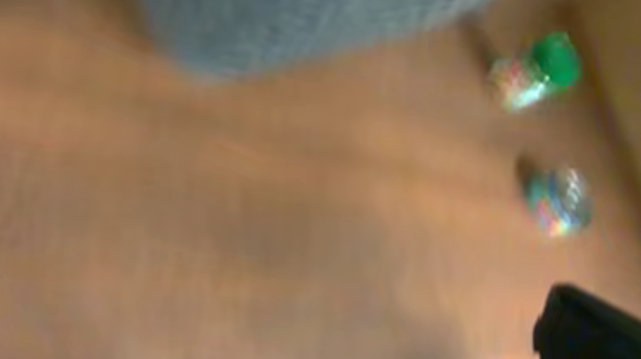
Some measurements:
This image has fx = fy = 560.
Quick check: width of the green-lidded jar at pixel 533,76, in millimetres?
Approx. 59 millimetres.
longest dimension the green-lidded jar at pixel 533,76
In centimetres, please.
Approx. 10.5 centimetres.
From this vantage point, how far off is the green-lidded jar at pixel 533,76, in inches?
Approx. 26.5 inches.
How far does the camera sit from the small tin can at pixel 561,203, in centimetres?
Approx. 63.9 centimetres.
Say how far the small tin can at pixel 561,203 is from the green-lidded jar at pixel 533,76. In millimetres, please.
Approx. 154 millimetres.
